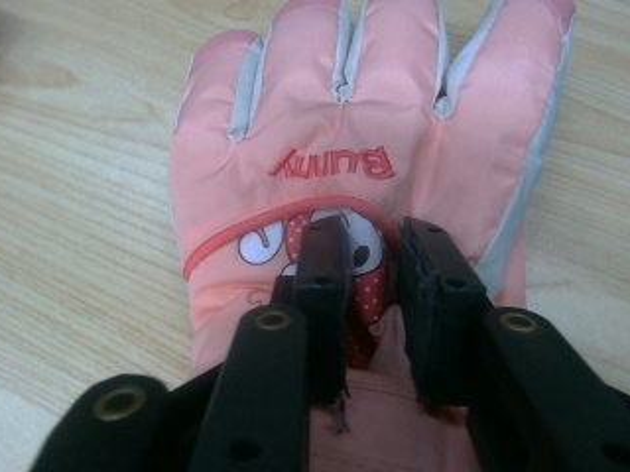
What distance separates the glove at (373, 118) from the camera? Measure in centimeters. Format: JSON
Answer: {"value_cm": 9.5}
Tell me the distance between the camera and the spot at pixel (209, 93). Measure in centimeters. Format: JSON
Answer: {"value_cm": 10.3}
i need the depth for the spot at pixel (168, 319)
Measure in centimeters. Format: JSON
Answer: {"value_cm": 12.6}
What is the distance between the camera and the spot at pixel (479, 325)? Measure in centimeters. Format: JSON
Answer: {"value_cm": 7.2}
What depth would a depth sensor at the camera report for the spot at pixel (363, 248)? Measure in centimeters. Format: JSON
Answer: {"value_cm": 9.4}
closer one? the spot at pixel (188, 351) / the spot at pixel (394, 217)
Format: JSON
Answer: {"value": "spot at pixel (394, 217)"}
